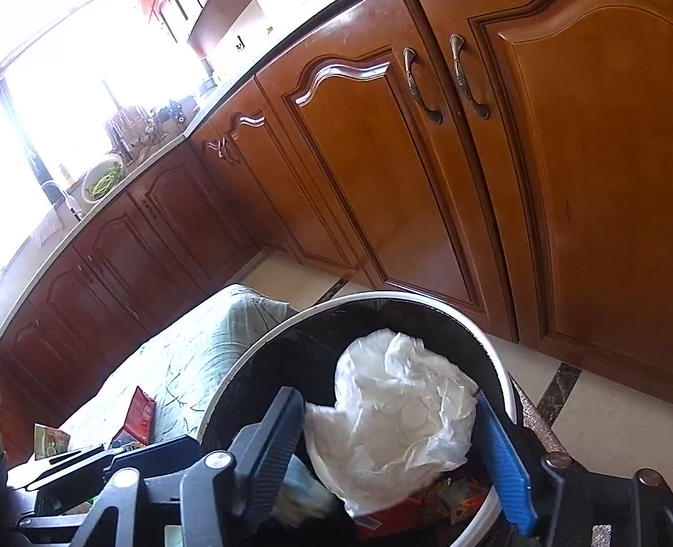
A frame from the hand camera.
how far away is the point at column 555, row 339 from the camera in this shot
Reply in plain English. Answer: The depth is 51.4 cm.
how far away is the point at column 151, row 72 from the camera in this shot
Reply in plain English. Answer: The depth is 166.5 cm.
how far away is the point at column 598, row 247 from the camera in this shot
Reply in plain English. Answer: The depth is 33.9 cm.
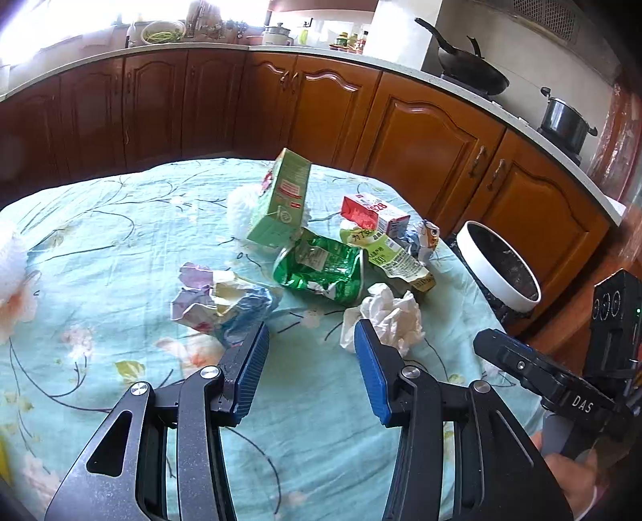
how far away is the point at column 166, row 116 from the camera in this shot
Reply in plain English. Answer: The depth is 99.9 cm.
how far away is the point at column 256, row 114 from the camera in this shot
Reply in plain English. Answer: The depth is 116.5 cm.
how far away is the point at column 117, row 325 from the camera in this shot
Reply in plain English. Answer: The depth is 15.4 cm.
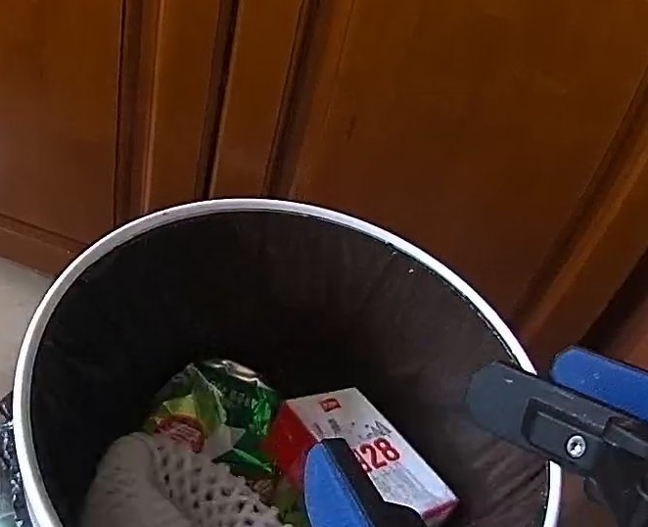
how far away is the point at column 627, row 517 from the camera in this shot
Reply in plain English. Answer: The depth is 11.1 cm.
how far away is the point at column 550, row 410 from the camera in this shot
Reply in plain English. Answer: The depth is 14.3 cm.
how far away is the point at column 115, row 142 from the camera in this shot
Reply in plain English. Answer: The depth is 59.5 cm.
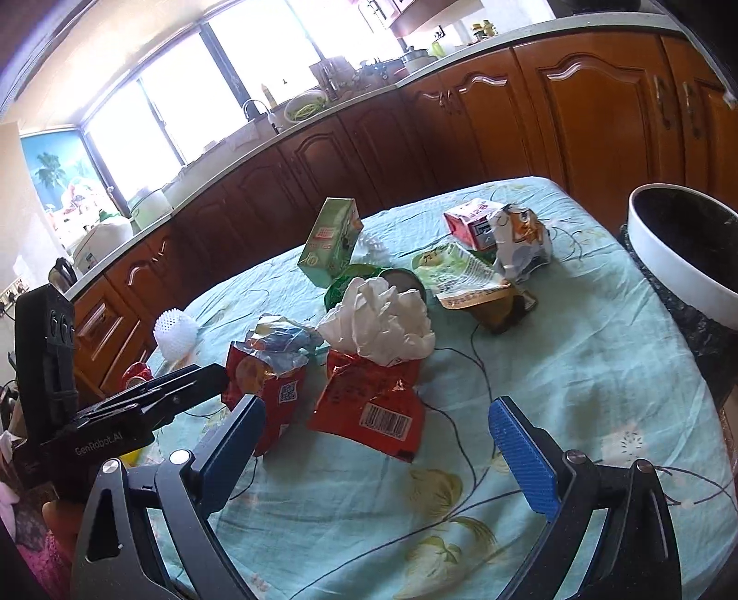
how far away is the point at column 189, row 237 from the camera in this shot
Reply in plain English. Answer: The depth is 130.2 cm.
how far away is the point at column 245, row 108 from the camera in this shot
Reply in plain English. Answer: The depth is 140.8 cm.
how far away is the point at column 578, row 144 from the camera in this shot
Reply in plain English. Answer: The depth is 48.6 cm.
